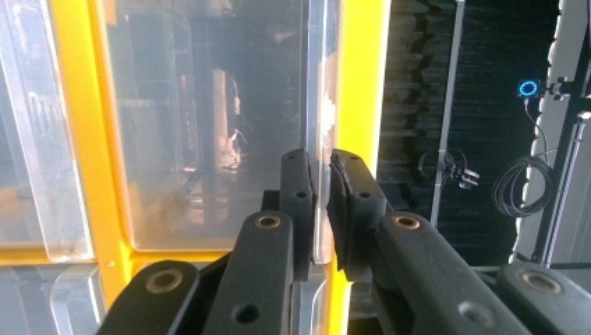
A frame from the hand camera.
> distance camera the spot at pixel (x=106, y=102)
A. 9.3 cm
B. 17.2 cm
A. 9.3 cm
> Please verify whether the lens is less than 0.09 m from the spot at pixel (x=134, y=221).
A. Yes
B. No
B. No
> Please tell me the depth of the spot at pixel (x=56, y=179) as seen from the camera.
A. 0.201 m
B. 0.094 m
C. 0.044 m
B. 0.094 m
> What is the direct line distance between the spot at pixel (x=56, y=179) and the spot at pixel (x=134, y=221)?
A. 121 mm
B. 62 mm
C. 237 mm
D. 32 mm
D. 32 mm
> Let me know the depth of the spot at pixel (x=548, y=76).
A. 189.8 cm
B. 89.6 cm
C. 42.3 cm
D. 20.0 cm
A. 189.8 cm
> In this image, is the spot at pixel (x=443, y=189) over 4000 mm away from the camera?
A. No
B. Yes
A. No
